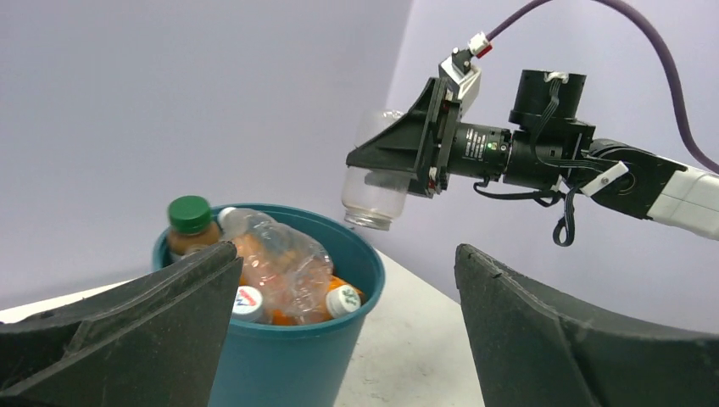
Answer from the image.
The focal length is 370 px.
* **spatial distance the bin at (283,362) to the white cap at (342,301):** 3 inches
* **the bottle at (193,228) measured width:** 2 inches
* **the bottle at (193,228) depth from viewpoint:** 14 inches
